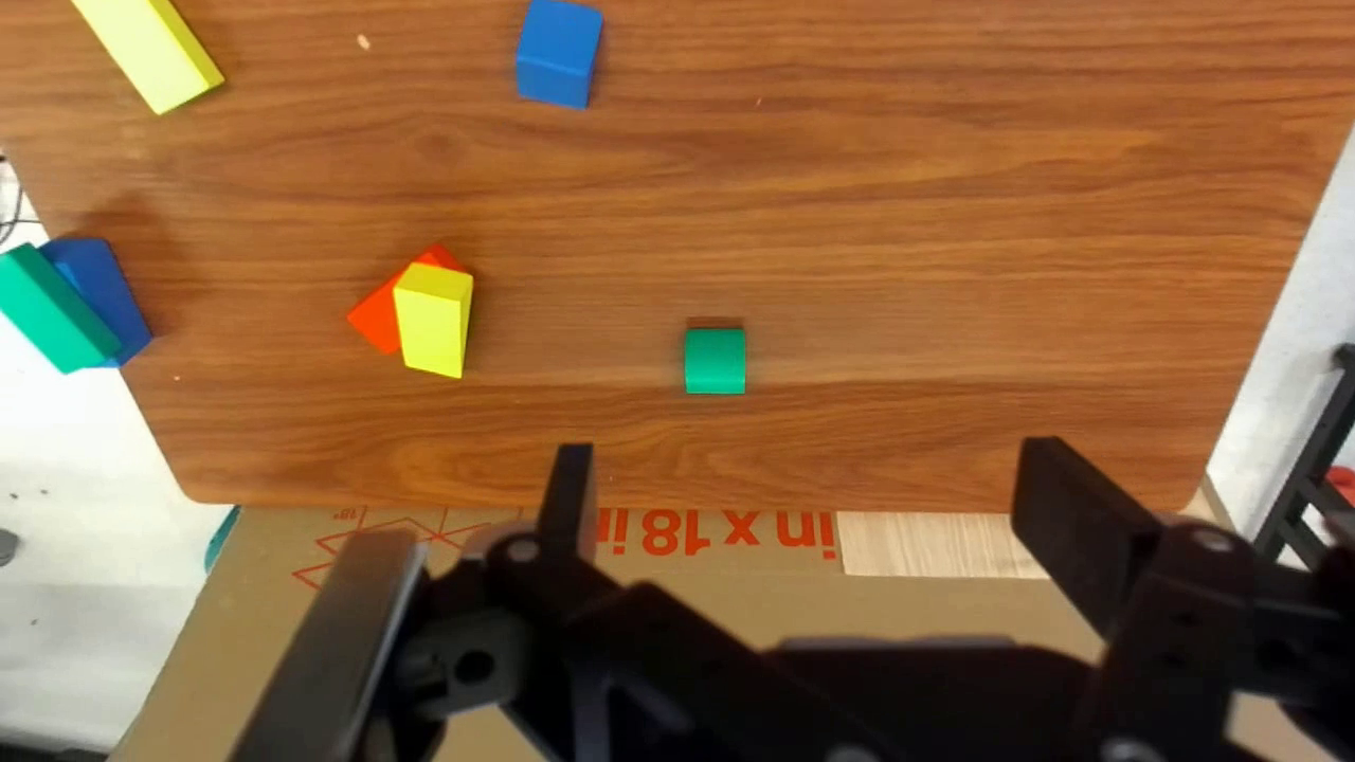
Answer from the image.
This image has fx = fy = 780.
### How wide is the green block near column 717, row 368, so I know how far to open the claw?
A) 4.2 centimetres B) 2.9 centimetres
B

